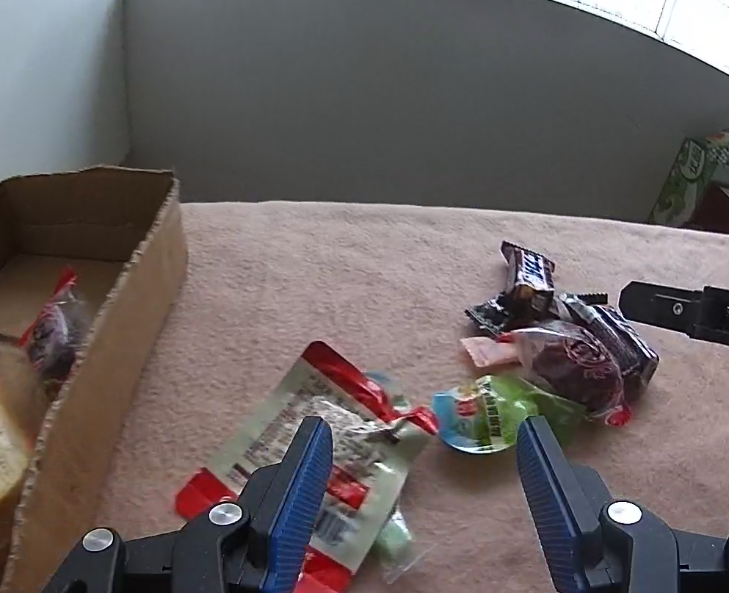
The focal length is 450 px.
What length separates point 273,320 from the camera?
0.795 ft

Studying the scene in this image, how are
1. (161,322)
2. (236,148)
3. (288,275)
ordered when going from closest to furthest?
1. (161,322)
2. (288,275)
3. (236,148)

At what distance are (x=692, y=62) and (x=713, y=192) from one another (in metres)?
0.280

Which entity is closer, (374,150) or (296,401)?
(296,401)

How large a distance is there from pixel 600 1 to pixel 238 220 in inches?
63.05

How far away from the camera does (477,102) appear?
2.292 ft

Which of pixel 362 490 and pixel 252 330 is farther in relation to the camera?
pixel 252 330

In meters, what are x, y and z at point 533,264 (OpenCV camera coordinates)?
(0.106, -0.020, 0.270)

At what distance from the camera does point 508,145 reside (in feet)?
2.487

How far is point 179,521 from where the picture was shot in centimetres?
15.3

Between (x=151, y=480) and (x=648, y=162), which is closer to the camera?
(x=151, y=480)

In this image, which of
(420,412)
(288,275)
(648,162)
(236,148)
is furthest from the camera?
(648,162)

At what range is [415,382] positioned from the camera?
8.70 inches

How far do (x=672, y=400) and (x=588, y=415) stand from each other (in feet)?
0.266

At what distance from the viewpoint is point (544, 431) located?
98mm

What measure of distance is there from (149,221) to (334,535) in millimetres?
204

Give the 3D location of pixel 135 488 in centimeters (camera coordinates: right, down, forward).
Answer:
(-9.9, 7.9, 16.1)

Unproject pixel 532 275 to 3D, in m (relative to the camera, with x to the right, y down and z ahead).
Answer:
(0.099, -0.013, 0.255)

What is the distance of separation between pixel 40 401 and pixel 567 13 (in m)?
0.821

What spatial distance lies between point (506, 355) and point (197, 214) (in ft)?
0.755

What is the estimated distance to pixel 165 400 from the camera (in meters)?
0.197

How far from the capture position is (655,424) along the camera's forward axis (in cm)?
20.7

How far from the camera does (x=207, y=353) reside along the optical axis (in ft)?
0.726
